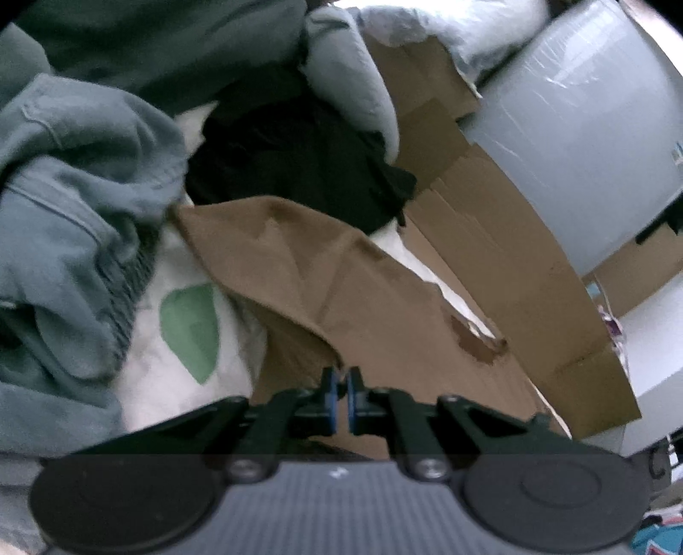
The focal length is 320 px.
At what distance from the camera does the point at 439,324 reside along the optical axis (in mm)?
408

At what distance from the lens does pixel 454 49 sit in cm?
40.7

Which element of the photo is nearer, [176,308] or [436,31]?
[176,308]

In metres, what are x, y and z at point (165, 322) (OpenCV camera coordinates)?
(-0.132, 0.023, 0.205)

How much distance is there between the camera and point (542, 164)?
1.755 ft

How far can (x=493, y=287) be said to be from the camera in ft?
2.073

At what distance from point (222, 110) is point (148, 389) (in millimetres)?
290

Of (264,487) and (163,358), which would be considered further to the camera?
(163,358)

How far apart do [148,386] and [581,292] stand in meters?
0.705

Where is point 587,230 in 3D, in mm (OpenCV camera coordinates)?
(513, -130, 512)

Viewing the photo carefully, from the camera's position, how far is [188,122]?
0.949 ft

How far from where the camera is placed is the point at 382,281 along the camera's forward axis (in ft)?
1.202

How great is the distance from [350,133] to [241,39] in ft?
0.602

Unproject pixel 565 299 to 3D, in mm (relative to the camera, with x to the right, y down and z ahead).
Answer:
(456, 15, 535)

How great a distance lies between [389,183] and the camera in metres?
0.378

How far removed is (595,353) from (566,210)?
30.9cm

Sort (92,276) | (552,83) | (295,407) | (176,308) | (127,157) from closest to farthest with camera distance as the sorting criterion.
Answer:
(295,407) → (92,276) → (127,157) → (176,308) → (552,83)

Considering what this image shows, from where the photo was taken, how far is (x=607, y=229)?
48.3cm

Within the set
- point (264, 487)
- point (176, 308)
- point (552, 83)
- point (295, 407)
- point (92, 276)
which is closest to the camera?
point (264, 487)

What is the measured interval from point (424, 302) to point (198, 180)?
0.307 m

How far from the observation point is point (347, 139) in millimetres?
357

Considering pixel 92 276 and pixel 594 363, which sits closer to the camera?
pixel 92 276

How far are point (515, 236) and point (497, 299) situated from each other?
0.466 feet
